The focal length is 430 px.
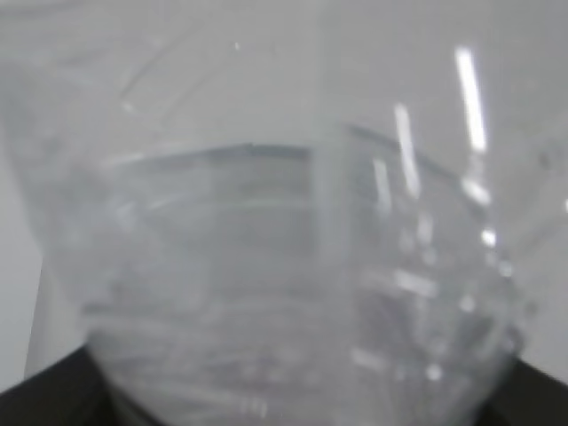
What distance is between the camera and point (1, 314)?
0.39 m

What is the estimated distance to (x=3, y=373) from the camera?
384 millimetres

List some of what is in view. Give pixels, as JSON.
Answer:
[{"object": "clear ribbed bottle wall", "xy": [285, 248]}]

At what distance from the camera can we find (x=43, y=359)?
424 mm
